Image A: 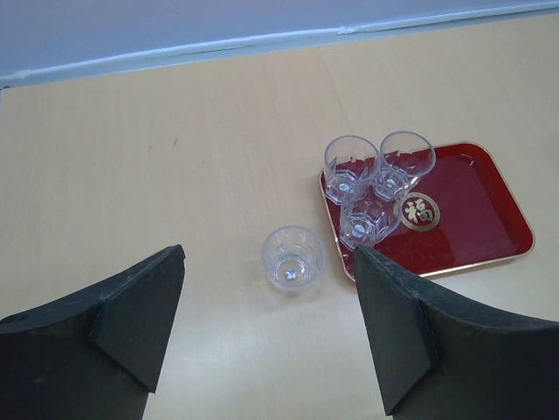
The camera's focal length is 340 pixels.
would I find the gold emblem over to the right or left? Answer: right
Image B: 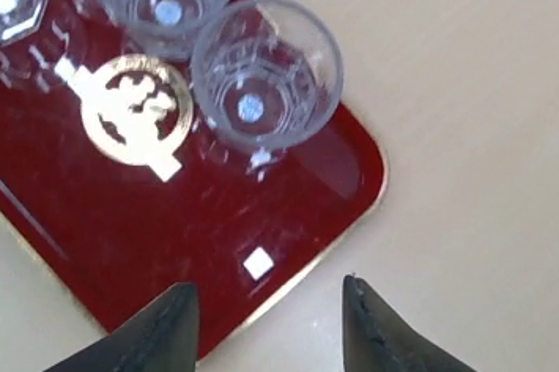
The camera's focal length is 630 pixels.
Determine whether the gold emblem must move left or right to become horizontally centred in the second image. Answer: right
